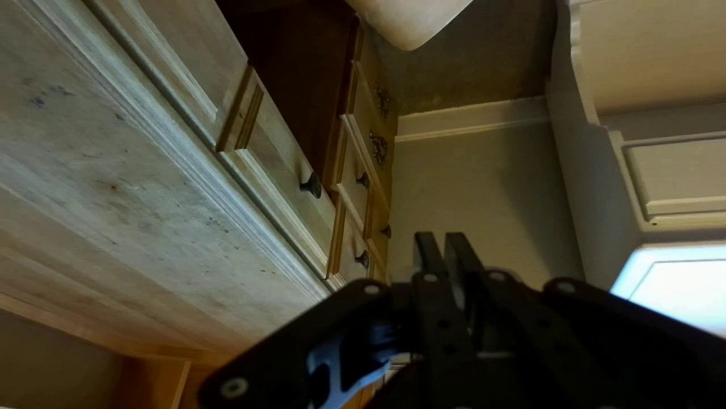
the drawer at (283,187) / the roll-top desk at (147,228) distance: 136 mm
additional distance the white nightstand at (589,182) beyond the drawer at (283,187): 347 mm
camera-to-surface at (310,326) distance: 103 mm
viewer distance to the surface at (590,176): 778 mm
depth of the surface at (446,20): 535 mm
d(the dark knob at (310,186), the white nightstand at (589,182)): 574 mm
